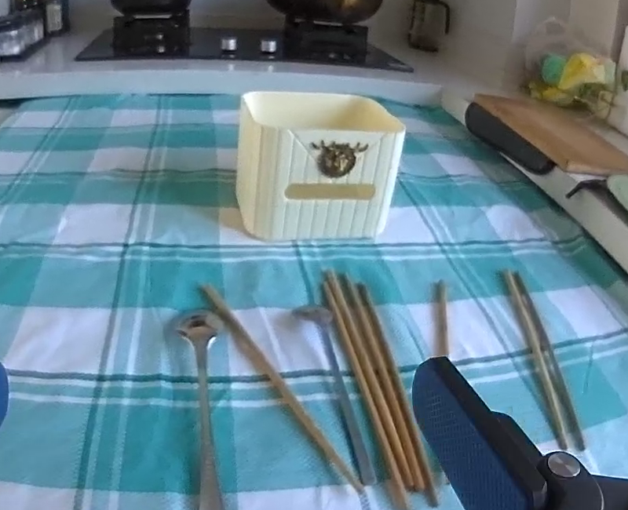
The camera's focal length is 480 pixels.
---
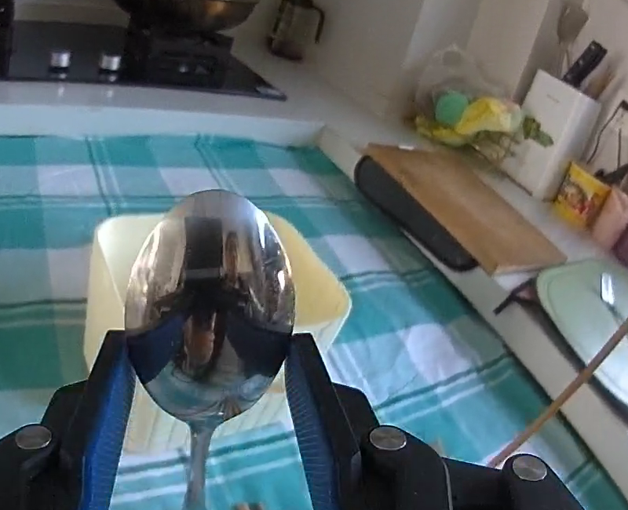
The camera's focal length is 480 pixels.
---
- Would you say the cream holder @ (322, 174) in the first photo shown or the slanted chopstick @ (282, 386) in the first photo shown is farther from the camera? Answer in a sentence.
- Ranking the cream holder @ (322, 174) in the first photo shown and the slanted chopstick @ (282, 386) in the first photo shown by depth, the farther comes out as the cream holder.
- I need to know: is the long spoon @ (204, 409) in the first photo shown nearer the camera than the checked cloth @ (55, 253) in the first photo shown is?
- Yes
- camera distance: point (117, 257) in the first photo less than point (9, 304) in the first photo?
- No
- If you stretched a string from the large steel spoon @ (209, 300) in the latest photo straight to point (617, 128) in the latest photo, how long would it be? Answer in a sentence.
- A straight line from the large steel spoon @ (209, 300) in the latest photo to point (617, 128) in the latest photo would be 1095 mm long.
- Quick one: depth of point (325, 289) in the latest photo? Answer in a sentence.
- From the lens, point (325, 289) in the latest photo is about 361 mm away.
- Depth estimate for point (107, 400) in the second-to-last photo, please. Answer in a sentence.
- The distance from the camera to point (107, 400) in the second-to-last photo is 310 mm.
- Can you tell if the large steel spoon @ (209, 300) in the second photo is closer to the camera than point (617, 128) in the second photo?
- Yes
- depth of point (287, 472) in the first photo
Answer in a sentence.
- The depth at point (287, 472) in the first photo is 290 mm.
